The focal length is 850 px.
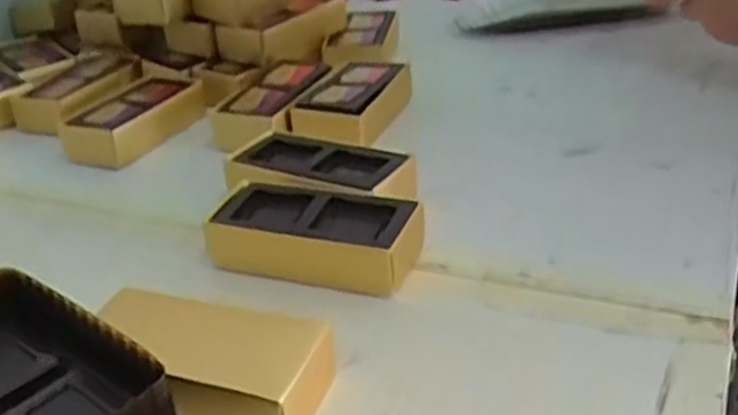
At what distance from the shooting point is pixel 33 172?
0.627 metres

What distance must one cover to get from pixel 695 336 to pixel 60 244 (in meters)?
0.384

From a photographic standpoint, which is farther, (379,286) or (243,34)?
(243,34)

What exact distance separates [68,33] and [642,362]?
66.6 cm

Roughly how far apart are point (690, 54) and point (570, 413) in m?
0.466

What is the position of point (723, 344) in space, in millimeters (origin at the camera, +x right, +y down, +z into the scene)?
(166, 64, 412)

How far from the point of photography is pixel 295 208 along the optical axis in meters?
0.499

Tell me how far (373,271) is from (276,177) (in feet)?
0.363

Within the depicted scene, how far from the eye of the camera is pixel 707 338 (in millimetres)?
417

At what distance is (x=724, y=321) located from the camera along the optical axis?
42.6cm

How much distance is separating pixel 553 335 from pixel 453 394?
6.9cm

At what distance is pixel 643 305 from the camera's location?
1.442 ft

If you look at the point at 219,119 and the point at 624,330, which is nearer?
the point at 624,330

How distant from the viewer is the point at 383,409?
380 millimetres

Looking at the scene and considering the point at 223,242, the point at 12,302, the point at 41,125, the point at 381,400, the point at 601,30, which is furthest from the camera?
the point at 601,30

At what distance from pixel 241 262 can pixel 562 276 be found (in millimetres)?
176

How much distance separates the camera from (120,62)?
0.788 metres

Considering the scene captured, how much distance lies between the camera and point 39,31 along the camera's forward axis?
2.825ft

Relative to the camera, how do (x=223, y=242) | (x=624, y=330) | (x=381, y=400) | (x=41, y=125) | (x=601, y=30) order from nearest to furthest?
(x=381, y=400)
(x=624, y=330)
(x=223, y=242)
(x=41, y=125)
(x=601, y=30)

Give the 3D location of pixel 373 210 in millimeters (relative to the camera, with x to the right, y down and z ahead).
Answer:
(2, 2, 493)

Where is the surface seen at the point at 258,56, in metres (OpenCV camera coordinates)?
(-0.094, -0.128, 0.722)

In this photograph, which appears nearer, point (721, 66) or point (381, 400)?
point (381, 400)

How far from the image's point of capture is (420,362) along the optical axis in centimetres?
40.7
